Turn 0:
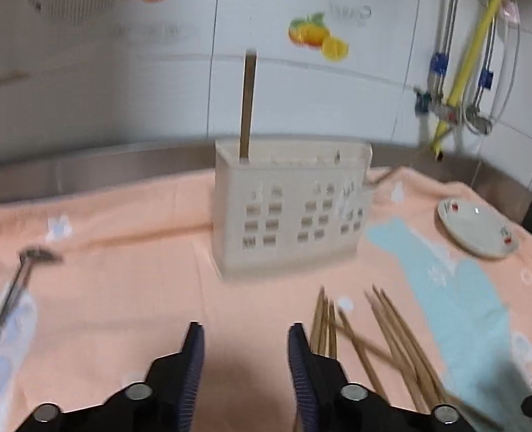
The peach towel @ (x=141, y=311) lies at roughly 28.4 centimetres from the camera.
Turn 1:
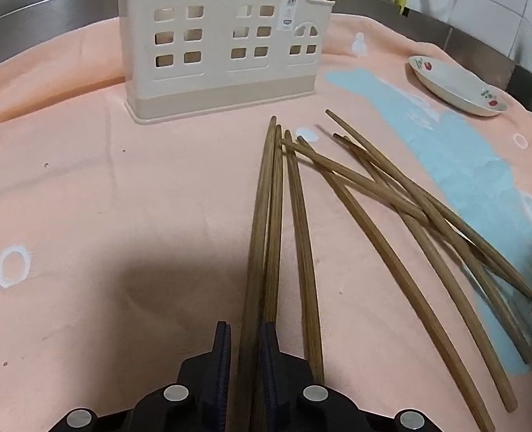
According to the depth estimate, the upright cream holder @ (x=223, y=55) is 23.2 centimetres from the camera.
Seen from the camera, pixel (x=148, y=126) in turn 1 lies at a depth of 23.4 centimetres.
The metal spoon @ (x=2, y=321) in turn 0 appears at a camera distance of 21.9 centimetres.
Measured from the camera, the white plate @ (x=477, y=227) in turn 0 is 53.2 centimetres away.
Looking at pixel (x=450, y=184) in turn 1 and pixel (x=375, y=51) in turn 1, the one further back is pixel (x=375, y=51) in turn 1.
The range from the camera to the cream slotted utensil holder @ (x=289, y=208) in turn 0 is 31.4 centimetres.
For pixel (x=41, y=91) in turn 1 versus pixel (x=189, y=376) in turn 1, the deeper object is pixel (x=41, y=91) in turn 1.
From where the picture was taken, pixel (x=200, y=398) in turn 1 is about 7.3 centimetres away.
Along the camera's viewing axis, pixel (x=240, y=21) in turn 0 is 34.5 centimetres out.
